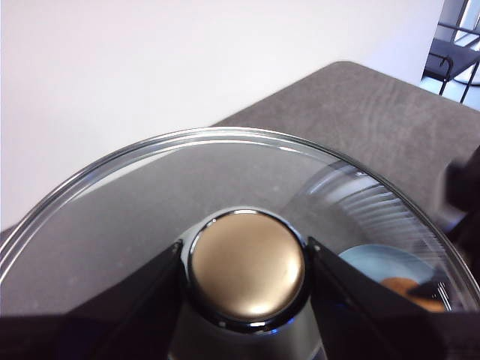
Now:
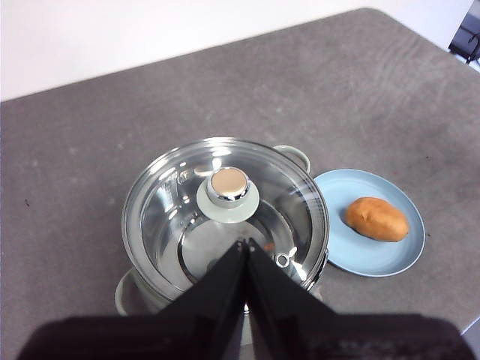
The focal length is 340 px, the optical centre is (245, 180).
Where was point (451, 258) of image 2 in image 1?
out of view
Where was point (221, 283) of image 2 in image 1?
on the gripper
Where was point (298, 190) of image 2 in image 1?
hidden
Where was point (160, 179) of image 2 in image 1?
hidden
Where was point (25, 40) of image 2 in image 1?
[9, 176]
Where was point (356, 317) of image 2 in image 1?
on the gripper
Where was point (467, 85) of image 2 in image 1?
[457, 121]
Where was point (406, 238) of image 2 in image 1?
hidden
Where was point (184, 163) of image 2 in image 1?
hidden
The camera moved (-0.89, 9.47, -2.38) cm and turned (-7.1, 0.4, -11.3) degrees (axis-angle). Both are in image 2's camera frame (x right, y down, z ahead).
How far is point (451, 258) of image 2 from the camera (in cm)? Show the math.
In image 1: out of view, so can't triangulate
Estimated depth ~ 55.0 cm
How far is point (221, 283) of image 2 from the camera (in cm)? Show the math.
In image 1: it moves with the camera, so can't triangulate
Estimated depth ~ 9.4 cm
